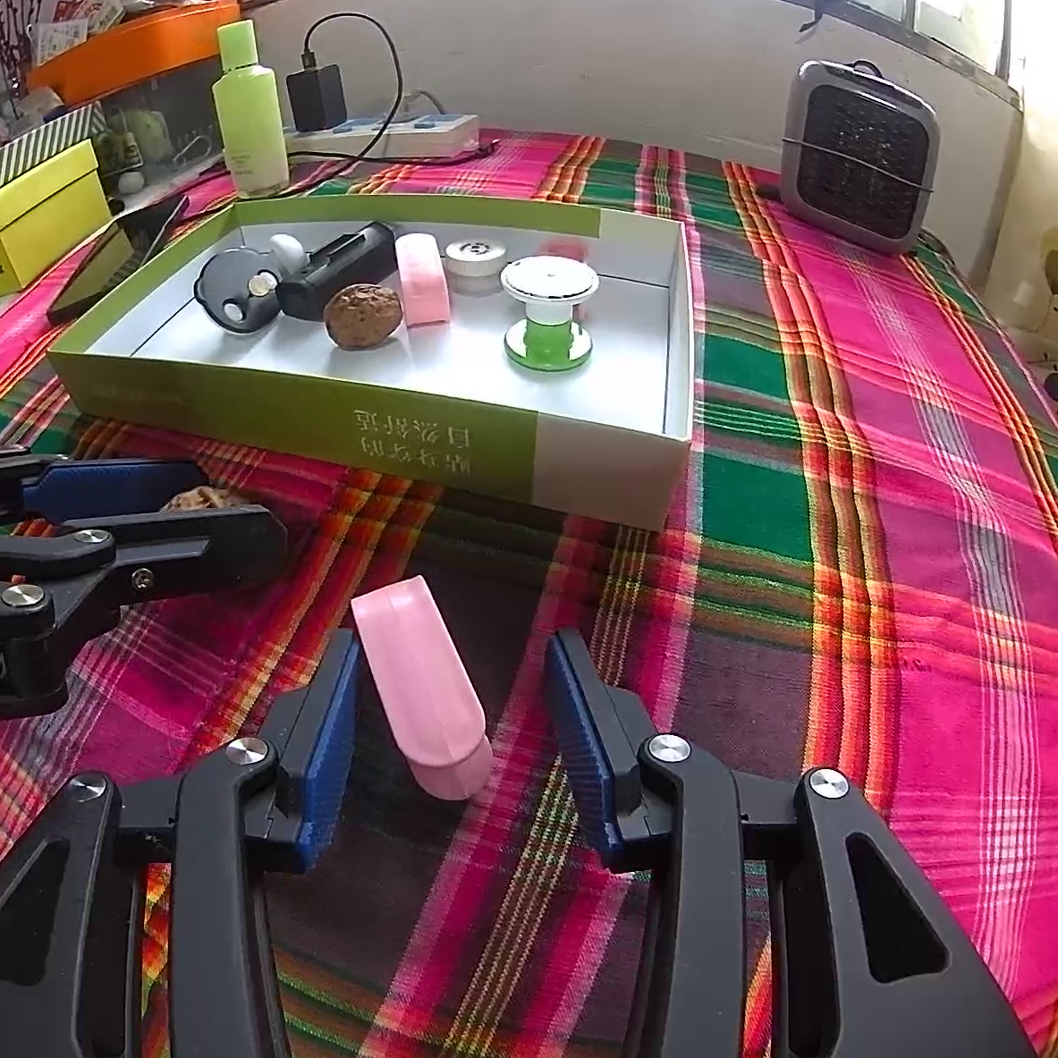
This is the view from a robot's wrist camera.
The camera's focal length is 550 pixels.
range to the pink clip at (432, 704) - 0.101 meters
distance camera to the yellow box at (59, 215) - 0.367 meters
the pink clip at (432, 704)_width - 0.017 meters
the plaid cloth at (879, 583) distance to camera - 0.128 meters
